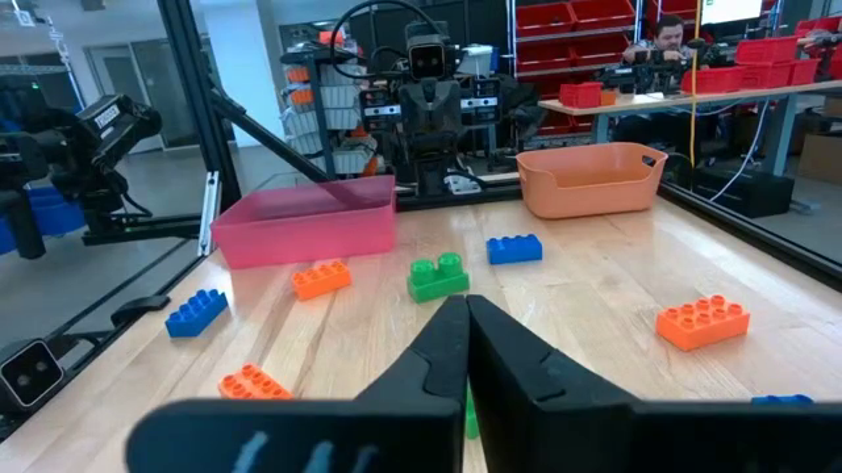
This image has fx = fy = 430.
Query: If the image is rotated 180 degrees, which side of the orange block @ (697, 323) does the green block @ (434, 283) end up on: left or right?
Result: right
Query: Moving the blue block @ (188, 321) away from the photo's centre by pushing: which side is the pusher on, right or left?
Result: right
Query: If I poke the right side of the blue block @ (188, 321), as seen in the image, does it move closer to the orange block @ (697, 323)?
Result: no
